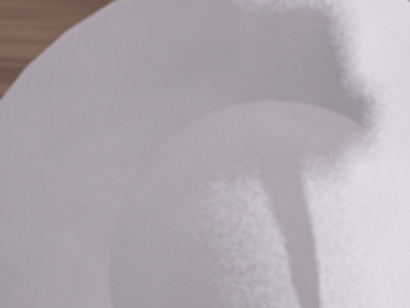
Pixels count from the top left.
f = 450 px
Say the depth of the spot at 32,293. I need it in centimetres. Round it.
I'd estimate 14 cm.
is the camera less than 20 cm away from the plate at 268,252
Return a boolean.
true
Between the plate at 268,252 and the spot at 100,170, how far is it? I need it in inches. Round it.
Around 3 in.
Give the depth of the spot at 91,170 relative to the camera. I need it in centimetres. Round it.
Looks like 16 cm.
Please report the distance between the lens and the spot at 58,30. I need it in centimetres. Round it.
Close to 19 cm.
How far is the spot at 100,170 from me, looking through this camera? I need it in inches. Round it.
6 in or so.
